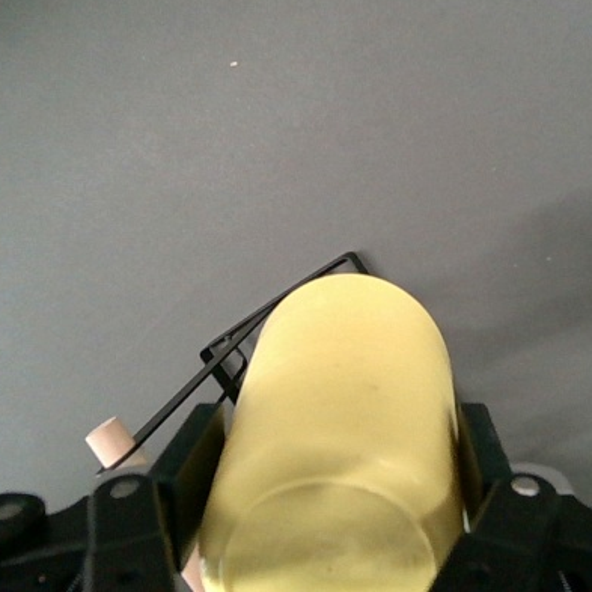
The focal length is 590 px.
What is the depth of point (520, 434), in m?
0.373
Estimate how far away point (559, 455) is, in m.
0.371
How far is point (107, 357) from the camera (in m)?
0.422
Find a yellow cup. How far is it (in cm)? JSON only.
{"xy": [335, 497], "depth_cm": 11.7}
